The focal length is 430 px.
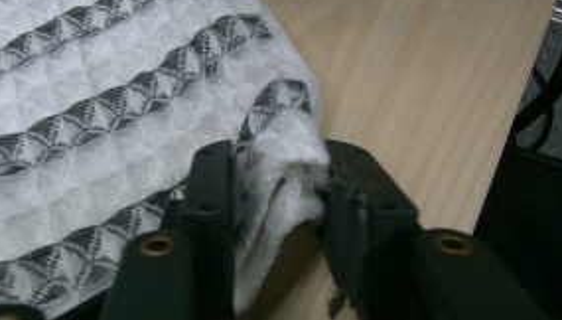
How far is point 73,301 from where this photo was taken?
9.4cm

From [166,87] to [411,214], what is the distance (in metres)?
0.079

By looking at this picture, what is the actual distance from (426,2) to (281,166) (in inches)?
3.57

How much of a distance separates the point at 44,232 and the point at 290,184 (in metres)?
0.065

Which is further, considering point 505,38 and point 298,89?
point 505,38

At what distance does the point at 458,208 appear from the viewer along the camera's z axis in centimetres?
11.3

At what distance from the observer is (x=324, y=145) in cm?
9.3

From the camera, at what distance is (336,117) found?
12.3 cm

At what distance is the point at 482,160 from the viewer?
0.390 ft

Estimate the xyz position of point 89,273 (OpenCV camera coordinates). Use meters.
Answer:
(-0.045, 0.027, 0.097)

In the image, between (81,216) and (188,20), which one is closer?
(81,216)

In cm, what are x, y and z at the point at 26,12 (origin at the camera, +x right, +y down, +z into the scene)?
(-8.6, -5.0, 13.6)

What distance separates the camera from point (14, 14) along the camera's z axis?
0.136 meters

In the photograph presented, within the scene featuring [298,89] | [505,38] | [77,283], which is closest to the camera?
[77,283]

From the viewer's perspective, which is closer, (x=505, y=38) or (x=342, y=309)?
(x=342, y=309)

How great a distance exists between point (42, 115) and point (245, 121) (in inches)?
2.38

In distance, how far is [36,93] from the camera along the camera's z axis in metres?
0.123

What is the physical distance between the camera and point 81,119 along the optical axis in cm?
11.7

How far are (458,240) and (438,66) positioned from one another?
7.7 centimetres

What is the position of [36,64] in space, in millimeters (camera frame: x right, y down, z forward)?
(-77, -30, 128)

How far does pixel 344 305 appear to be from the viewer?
10.2 cm

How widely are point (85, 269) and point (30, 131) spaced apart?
0.046 metres

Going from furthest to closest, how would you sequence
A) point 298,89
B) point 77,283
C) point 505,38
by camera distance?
point 505,38 > point 298,89 > point 77,283
